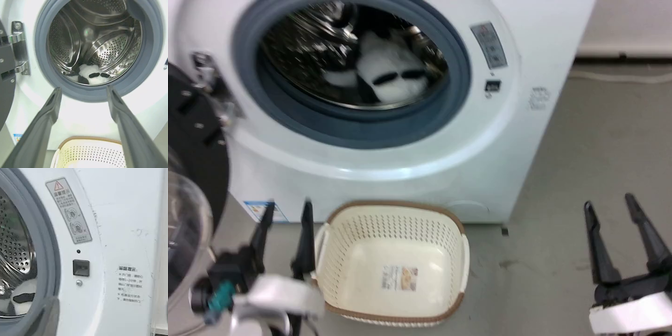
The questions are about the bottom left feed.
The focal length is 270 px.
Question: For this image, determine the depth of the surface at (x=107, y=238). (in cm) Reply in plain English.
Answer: The distance from the camera to the surface at (x=107, y=238) comes out to 34.5 cm.

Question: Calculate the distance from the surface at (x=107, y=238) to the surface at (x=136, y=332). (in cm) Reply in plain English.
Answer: The straight-line distance between the surface at (x=107, y=238) and the surface at (x=136, y=332) is 13.5 cm.

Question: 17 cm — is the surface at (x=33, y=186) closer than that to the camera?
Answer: nope

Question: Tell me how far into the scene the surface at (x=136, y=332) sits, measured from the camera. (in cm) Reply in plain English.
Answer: Measured from the camera, the surface at (x=136, y=332) is 36.0 cm away.

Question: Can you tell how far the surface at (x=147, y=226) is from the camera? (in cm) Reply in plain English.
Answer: The surface at (x=147, y=226) is at a depth of 32.6 cm.

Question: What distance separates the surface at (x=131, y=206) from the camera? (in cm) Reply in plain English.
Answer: In camera coordinates, the surface at (x=131, y=206) has a depth of 32.8 cm.

